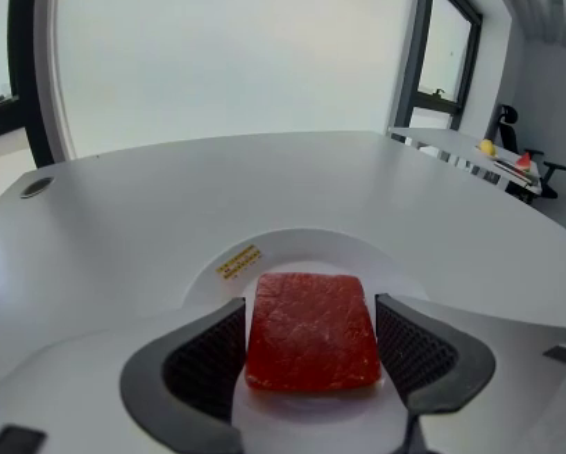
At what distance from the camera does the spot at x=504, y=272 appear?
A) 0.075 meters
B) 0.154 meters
B)
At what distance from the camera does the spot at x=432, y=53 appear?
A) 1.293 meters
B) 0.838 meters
B)
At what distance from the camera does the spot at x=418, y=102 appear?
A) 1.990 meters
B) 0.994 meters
B)
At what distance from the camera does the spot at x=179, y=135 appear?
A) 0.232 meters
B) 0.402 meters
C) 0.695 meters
C)
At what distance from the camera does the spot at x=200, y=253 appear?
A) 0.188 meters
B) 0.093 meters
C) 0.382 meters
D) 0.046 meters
A)
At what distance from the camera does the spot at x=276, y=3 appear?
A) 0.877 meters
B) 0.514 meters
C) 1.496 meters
B)
